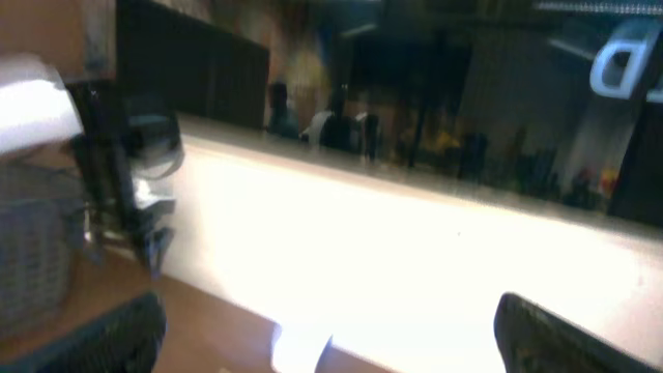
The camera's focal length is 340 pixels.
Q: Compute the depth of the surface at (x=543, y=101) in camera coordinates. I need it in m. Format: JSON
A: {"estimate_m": 0.656}
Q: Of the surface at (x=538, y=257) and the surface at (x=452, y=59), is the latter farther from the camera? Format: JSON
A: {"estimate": true}
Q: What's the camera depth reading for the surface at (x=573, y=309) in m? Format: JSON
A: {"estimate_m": 0.569}
